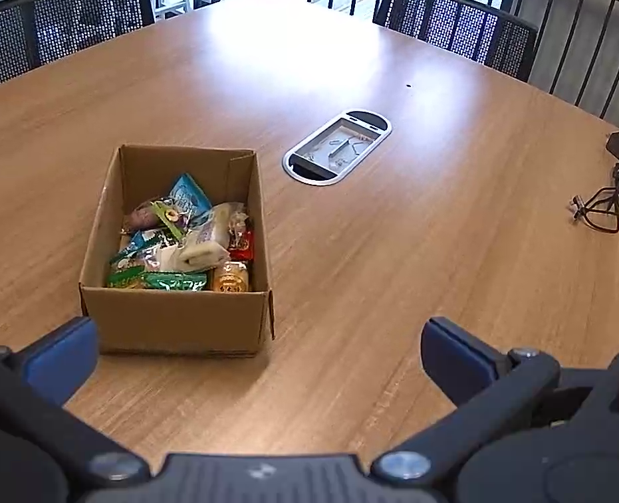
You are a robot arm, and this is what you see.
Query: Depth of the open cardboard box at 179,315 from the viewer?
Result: Approximately 38.4 centimetres
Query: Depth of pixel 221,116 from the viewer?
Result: Approximately 74.5 centimetres
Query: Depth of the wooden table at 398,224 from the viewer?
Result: Approximately 62.2 centimetres
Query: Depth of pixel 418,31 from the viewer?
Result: Approximately 124.2 centimetres
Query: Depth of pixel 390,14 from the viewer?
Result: Approximately 124.8 centimetres
